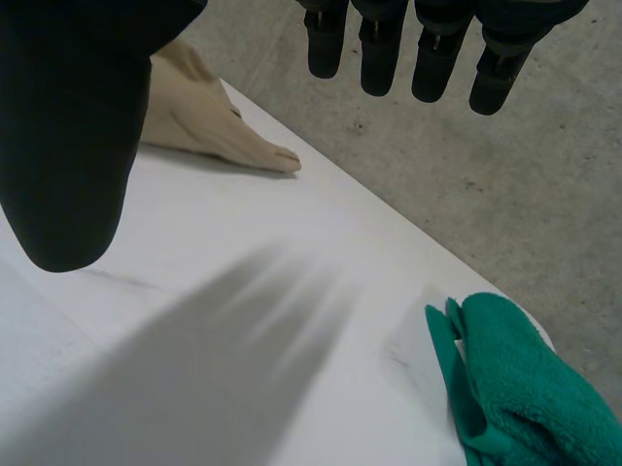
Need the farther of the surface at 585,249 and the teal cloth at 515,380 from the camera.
The surface at 585,249 is further away.
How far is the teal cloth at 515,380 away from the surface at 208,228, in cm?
24.6 cm or so.
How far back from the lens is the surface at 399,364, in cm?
Approximately 29.7 cm.
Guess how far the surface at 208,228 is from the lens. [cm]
Its depth is about 29.9 cm.
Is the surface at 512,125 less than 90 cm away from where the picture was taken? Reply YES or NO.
YES
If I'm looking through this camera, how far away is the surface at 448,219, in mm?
I'd say 639 mm.
